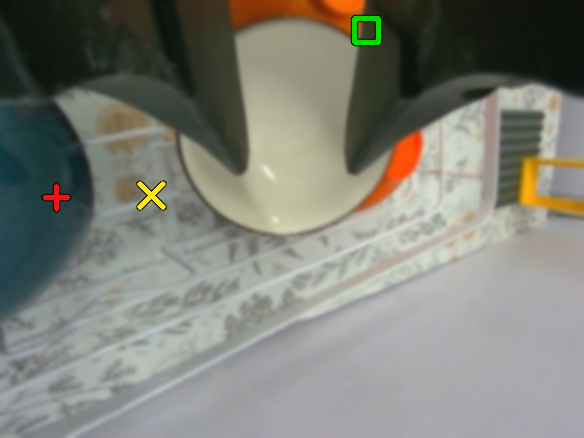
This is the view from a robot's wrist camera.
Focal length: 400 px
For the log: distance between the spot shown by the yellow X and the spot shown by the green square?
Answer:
7.5 inches
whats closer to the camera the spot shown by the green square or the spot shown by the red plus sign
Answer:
The spot shown by the green square
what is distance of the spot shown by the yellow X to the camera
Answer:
10.2 inches
